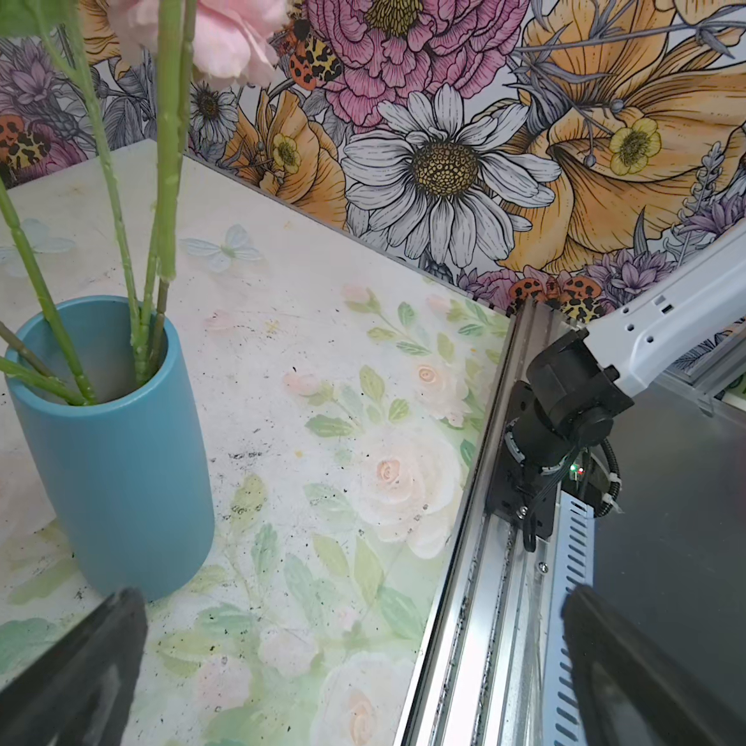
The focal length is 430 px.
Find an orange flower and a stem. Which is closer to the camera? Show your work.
Orange flower: pixel (284, 152), depth ≈ 77.6 cm
Stem: pixel (62, 339), depth ≈ 20.7 cm
Comparison: 20.7 < 77.6
Answer: stem
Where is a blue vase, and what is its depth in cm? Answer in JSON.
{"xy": [118, 453], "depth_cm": 20.0}
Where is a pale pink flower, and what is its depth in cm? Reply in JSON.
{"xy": [237, 25], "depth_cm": 17.2}
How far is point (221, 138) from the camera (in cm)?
81.6
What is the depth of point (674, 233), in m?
0.595
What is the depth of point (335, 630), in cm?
34.3
